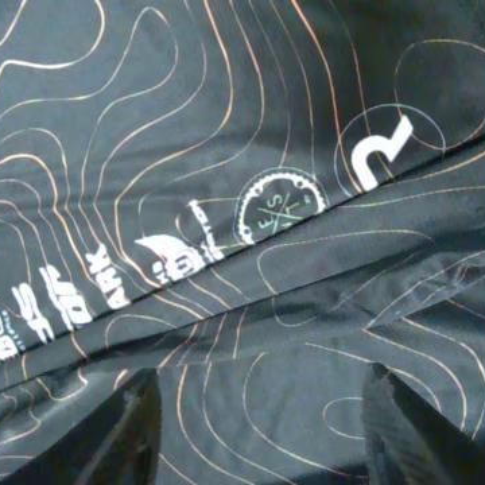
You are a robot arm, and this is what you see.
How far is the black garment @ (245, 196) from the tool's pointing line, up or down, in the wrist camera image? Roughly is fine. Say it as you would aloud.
Up: six millimetres.
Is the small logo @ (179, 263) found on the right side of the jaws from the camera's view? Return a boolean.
False
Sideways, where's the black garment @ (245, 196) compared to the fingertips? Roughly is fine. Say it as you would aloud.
Left: seven millimetres.
